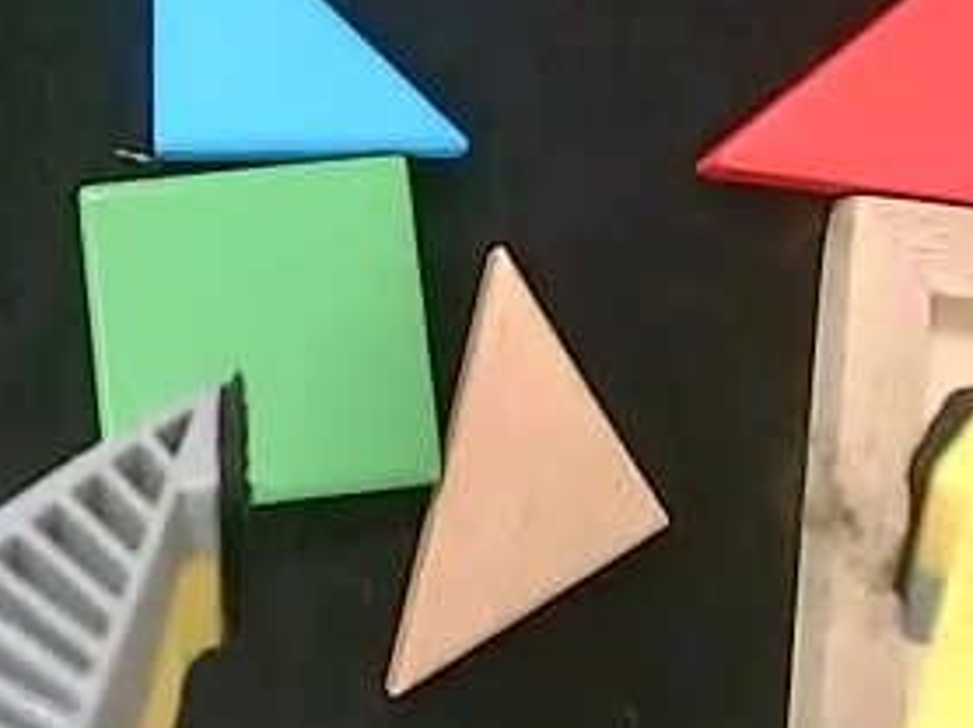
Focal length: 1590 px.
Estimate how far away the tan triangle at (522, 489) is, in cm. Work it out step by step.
Actual size ≈ 2.4 cm
Opposite edges: (445, 471), (666, 524)
Apparent size = √((666 − 445)² + (524 − 471)²) = 227 px
Depth = focal length × actual size ÷ apparent size = 1590 × 2.4 ÷ 227 = 16.8 cm
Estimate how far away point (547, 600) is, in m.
0.168
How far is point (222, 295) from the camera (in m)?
0.166
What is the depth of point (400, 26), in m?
0.181
